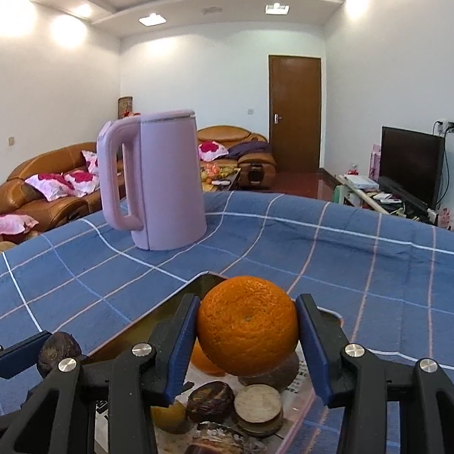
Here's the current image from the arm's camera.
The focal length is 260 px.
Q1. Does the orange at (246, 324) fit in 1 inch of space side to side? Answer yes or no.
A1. no

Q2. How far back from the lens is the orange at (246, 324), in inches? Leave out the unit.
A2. 3.8

